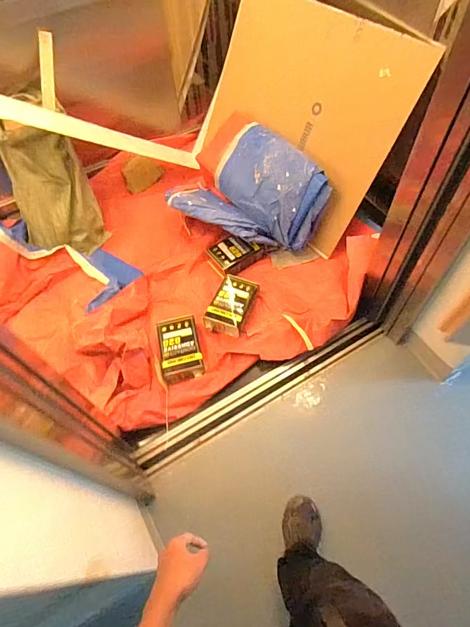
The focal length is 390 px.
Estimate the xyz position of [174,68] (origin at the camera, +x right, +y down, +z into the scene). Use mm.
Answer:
(-327, -1322, 2049)

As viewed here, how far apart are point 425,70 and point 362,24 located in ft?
1.104

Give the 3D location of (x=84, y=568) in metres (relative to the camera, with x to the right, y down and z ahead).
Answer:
(-0.259, 0.440, 0.674)

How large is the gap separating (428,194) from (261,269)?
0.835 meters

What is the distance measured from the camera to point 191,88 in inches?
84.38

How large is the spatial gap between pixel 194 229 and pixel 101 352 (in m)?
0.794

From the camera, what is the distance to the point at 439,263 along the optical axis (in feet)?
4.004

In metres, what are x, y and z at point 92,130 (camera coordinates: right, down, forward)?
(-0.651, -0.835, 1.737)

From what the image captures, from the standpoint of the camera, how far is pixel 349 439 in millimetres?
1496

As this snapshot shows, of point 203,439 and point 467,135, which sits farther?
point 203,439

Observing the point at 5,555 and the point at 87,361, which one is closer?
the point at 5,555

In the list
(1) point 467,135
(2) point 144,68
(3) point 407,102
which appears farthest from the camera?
(2) point 144,68

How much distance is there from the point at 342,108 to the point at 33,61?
145.7cm

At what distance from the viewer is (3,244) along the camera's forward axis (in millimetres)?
1581

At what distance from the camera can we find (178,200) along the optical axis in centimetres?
175.9

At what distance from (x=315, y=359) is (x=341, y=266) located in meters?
0.410

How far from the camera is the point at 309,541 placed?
118.7 cm

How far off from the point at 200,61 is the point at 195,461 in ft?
6.585

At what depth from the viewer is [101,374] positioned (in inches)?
55.58

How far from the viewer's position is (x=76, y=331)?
143.6 cm

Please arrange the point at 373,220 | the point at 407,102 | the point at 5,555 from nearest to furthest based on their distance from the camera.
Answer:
the point at 5,555 → the point at 407,102 → the point at 373,220

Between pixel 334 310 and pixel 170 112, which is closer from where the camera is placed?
pixel 334 310

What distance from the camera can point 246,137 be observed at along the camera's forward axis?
67.84 inches
